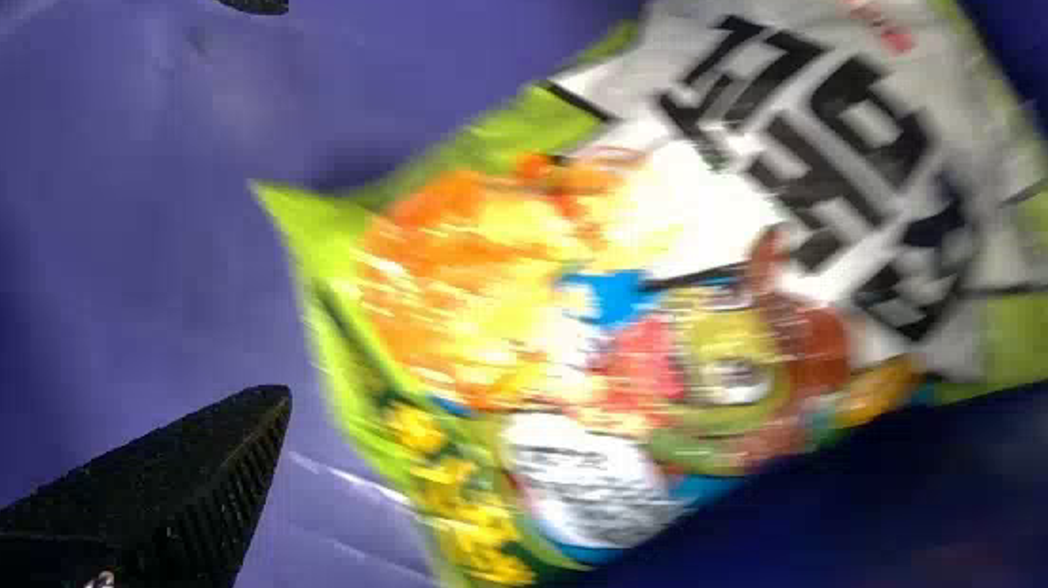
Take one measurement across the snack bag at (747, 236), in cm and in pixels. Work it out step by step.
Actual span ≈ 22.6 cm
Endpoints: (366, 454), (1006, 89)
Apparent span = sqrt((1006 - 366)^2 + (454 - 89)^2) = 737 px
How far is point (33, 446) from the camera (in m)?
0.302
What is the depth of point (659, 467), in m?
0.210
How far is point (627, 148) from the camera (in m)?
0.216
